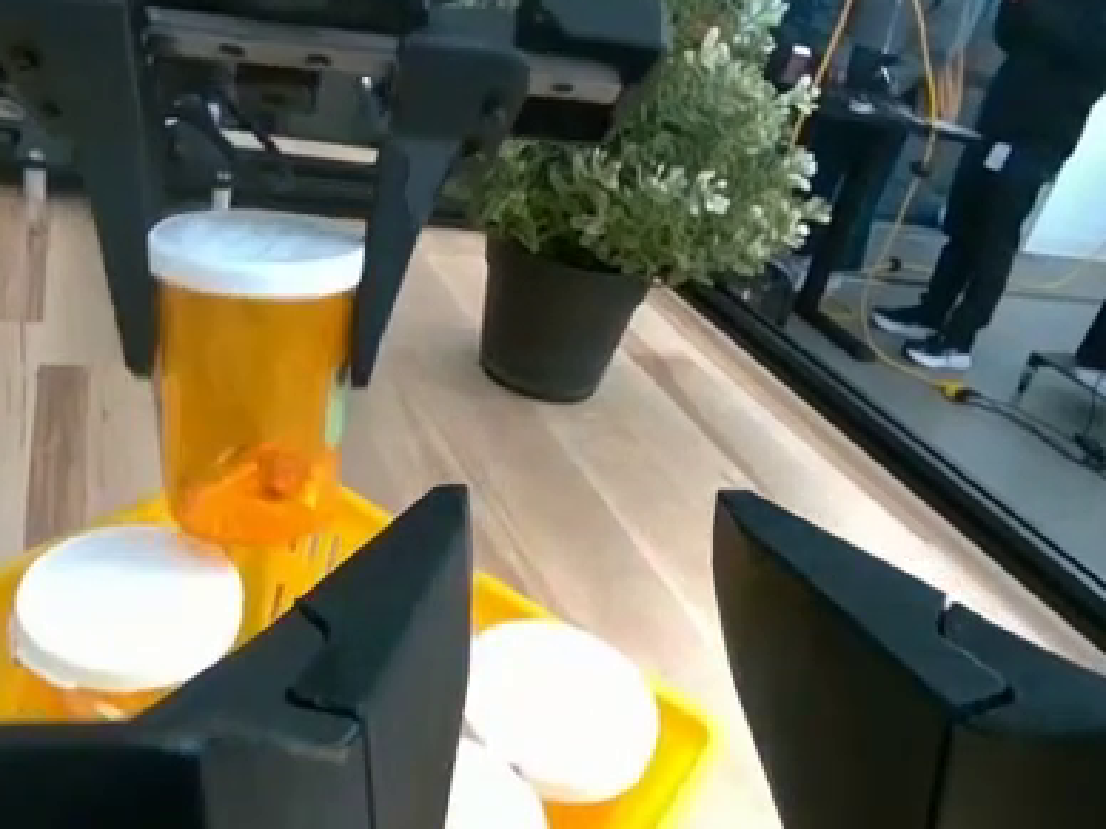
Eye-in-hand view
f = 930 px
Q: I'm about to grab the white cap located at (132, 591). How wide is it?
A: roughly 1.7 inches
